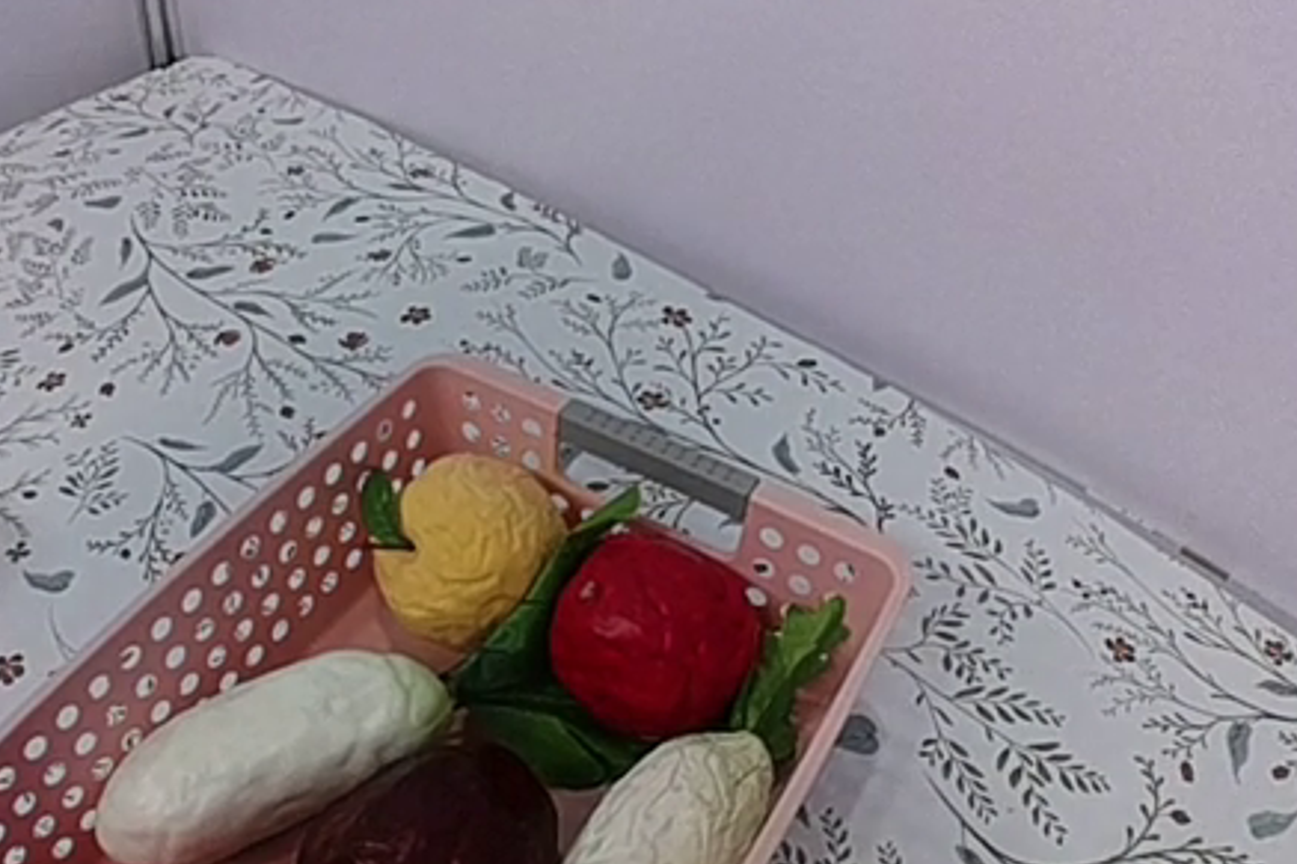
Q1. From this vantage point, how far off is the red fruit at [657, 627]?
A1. 33.1 cm, roughly.

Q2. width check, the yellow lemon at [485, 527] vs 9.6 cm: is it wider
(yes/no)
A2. no

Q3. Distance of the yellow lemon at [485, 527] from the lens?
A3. Close to 35.1 cm.

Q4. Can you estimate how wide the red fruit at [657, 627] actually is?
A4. I'd estimate 6.8 cm.

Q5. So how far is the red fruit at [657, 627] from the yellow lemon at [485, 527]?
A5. Looks like 7.0 cm.

